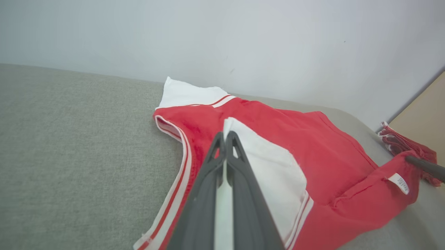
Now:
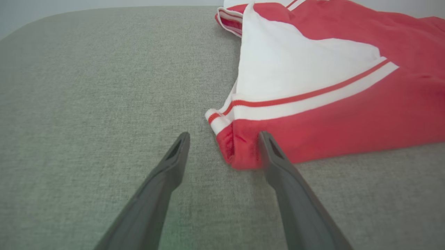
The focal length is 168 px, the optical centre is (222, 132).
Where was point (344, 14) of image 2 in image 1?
[257, 114]
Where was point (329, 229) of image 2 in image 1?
on the gripper
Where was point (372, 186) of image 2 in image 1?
out of view
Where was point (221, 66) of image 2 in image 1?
[154, 172]
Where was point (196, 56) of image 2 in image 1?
[130, 159]
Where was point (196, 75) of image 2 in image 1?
[128, 186]
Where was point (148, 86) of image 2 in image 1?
[72, 202]
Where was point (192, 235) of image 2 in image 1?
out of view
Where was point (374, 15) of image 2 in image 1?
[278, 116]
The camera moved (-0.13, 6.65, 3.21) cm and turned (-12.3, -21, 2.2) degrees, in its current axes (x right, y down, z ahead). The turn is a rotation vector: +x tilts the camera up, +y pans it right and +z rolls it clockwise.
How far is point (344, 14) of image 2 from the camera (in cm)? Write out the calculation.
Same point in image 1: (257, 114)
Lens distortion: too large to triangulate
Depth by eye ≈ 22.7 cm
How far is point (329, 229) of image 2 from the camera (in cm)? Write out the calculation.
Same point in image 1: it moves with the camera, so can't triangulate
Depth by eye ≈ 5.3 cm
